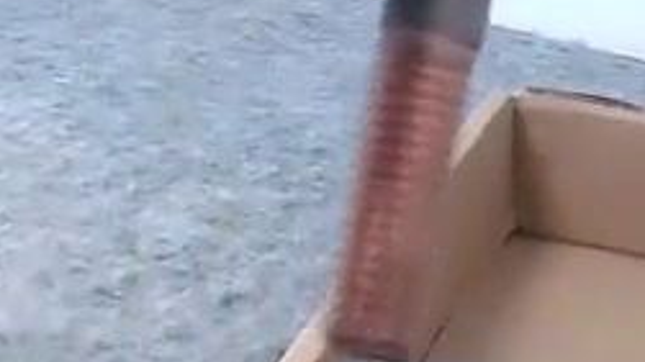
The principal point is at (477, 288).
**What is the position of the copper bolt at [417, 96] expressed in the camera frame? Axes: x right, y down, z forward. Answer in mm.**
(-6, -18, 106)

